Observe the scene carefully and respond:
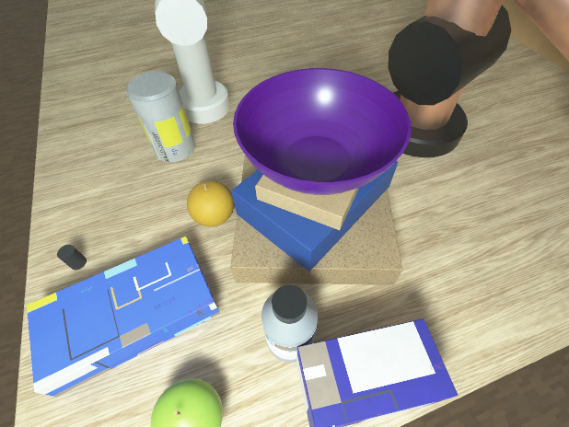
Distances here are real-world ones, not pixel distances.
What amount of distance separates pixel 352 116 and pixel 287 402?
0.313m

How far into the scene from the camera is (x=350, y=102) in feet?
1.246

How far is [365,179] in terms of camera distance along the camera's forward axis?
28.2cm

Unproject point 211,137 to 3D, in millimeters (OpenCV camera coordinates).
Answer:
(-123, -128, 566)

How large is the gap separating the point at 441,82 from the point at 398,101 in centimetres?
13.4

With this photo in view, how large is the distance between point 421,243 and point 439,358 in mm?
179

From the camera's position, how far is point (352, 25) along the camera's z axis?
0.777 meters

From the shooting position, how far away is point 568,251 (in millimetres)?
430

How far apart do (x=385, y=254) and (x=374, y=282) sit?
40 mm

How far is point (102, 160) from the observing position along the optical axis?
0.540m

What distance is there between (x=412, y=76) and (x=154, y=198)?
0.401 metres

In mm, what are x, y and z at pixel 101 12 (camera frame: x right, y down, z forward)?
(-457, -503, 838)

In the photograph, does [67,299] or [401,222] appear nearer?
[67,299]

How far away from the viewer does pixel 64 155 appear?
548 millimetres

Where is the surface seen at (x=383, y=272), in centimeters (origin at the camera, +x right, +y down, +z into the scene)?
(11.2, 6.7, 38.1)

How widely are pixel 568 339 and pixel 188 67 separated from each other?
603 mm

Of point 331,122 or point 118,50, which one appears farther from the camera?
point 118,50

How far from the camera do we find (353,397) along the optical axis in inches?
10.82

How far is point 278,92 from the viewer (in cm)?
37.5

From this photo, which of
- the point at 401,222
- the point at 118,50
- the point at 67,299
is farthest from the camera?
the point at 118,50

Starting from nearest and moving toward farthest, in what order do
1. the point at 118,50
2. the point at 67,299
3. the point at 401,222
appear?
the point at 67,299
the point at 401,222
the point at 118,50

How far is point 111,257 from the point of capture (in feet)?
1.437
